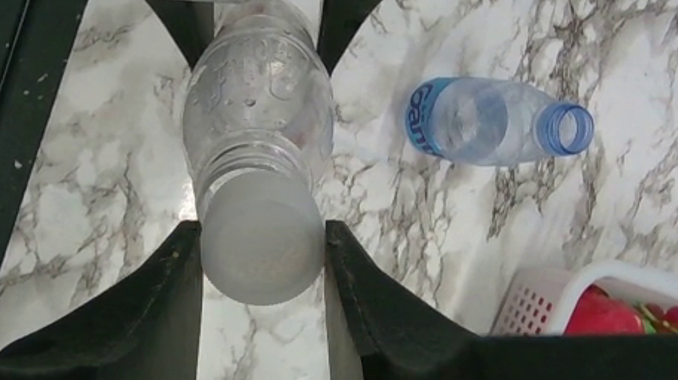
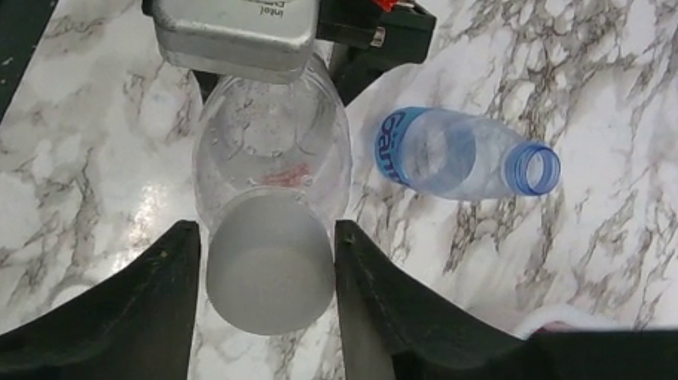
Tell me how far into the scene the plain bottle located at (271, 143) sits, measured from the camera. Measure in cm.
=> The camera sees the plain bottle located at (271, 143) at a depth of 19 centimeters.
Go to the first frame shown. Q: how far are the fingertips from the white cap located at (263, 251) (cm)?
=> The separation between the fingertips and the white cap located at (263, 251) measures 1 centimeter.
